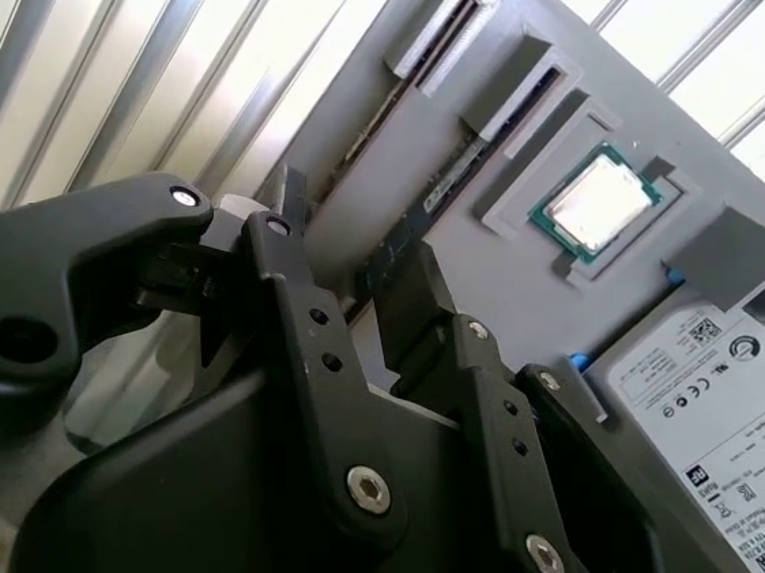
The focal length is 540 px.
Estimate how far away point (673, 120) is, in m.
0.20
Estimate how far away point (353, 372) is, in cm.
8.1
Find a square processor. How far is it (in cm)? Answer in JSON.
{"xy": [606, 195], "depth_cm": 20.0}
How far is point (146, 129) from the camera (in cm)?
19.9
